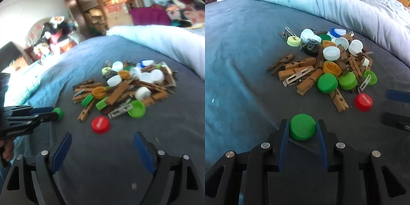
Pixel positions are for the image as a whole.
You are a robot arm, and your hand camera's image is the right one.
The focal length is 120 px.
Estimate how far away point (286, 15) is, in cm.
37.6
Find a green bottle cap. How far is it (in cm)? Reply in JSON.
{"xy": [302, 126], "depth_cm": 12.2}
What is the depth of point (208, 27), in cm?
29.0
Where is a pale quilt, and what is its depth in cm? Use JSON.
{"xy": [361, 10], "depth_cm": 30.2}
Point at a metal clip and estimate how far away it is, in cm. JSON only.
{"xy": [296, 77], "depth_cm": 17.7}
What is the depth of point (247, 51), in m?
0.213
